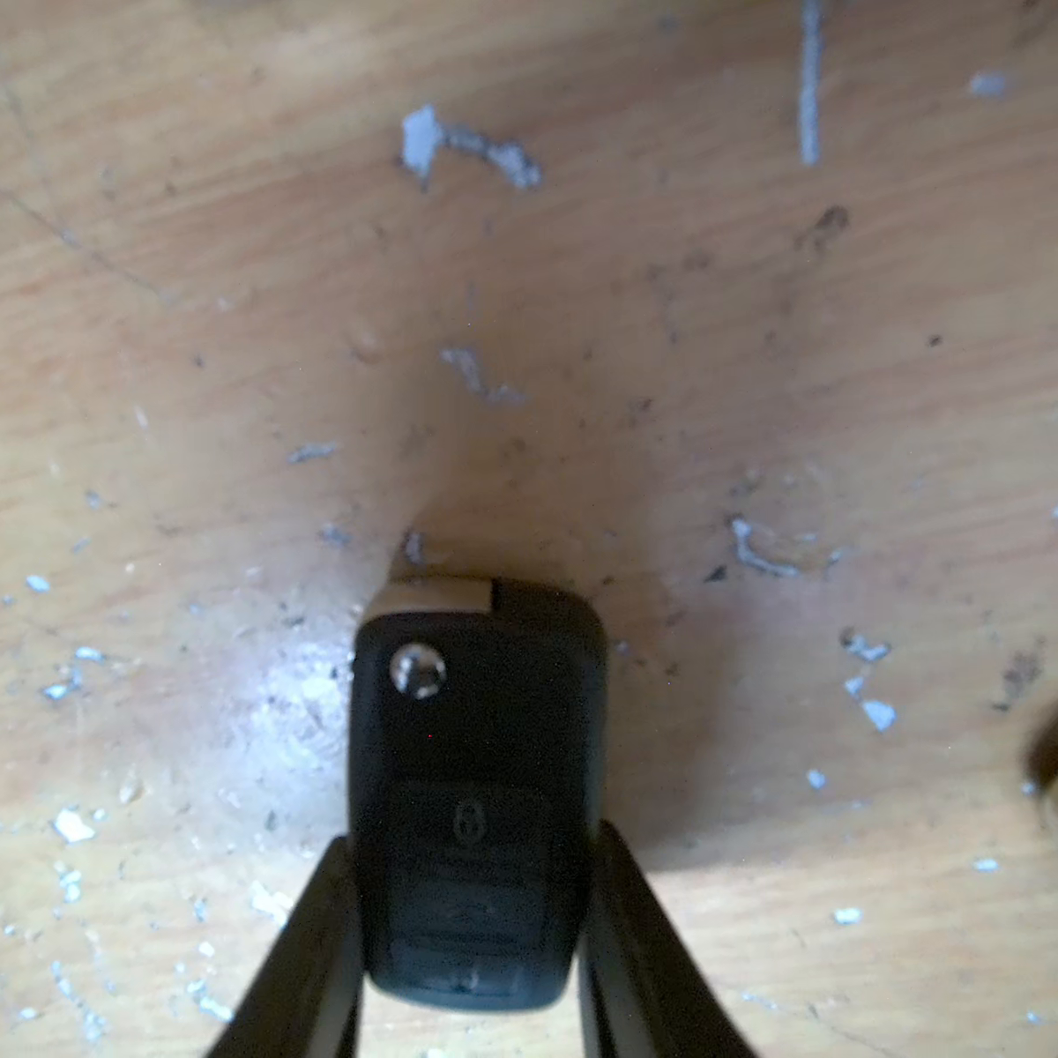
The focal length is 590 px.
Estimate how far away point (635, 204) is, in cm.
6.8
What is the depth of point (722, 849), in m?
0.094
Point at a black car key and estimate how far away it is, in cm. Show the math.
Location: (479, 659)
Opposite edges: (348, 789), (600, 799)
Span in pixels = sqrt((600 - 348)^2 + (799 - 789)^2) = 252 px
Physical span: about 3.2 cm
Depth = focal length * physical span / span in pixels = 590 * 3.2 / 252 = 7.5 cm
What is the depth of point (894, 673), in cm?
8.2
